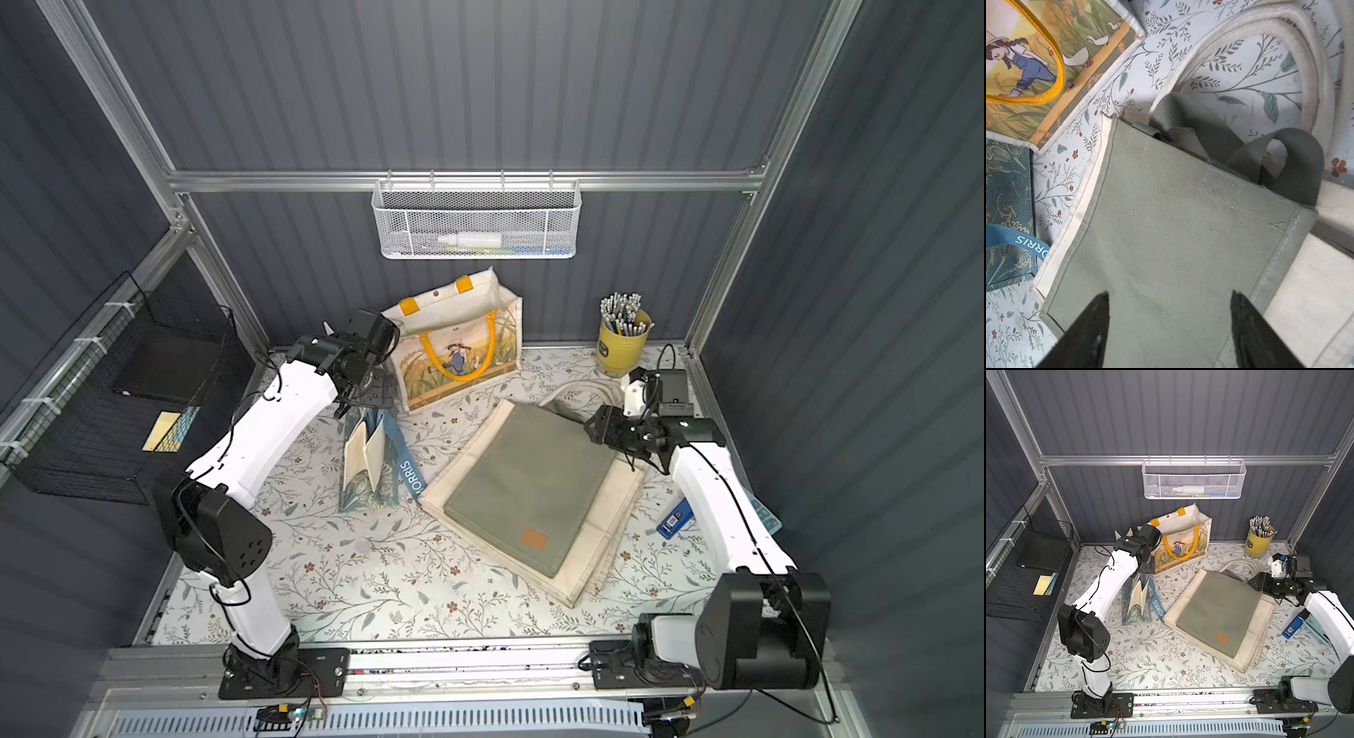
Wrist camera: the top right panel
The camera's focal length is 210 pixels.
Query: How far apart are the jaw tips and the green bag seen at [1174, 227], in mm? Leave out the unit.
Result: 131
